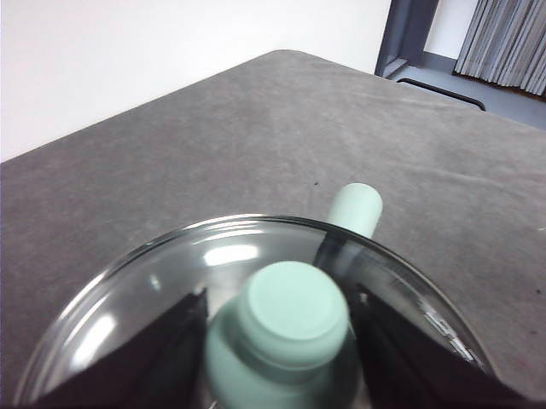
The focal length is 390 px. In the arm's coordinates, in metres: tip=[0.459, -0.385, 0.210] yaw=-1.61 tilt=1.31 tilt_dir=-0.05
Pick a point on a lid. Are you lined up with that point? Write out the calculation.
Lid: at (213, 255)
Where the gripper would land if lowered vertically: (282, 297)
Offset right in the picture ≈ -0.029 m
Offset up in the picture ≈ 0.038 m
Picture right, in the arm's axes = (cos(yaw), sin(yaw)) = (cos(-1.61), sin(-1.61)) = (-0.039, -0.999)
Picture up, in the arm's axes = (-sin(yaw), cos(yaw)) = (0.999, -0.039)
Move = offset right × picture right + offset up × picture up = -0.029 × (-0.039, -0.999) + 0.038 × (0.999, -0.039) = (0.039, 0.027) m
Target = tip + move = (0.459, -0.385) + (0.039, 0.027) = (0.498, -0.358) m
Distance to move = √(0.039² + 0.027²) = 0.047 m
Lined up (within 0.02 m)? 0.047 ≥ 0.02, so no
